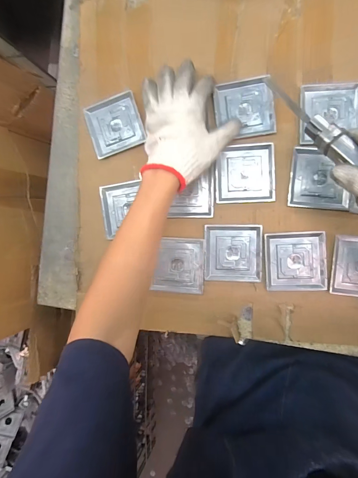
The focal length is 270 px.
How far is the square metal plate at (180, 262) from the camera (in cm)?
44.8
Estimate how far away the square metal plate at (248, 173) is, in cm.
42.5
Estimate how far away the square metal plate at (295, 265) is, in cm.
41.4
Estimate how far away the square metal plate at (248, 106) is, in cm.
42.5
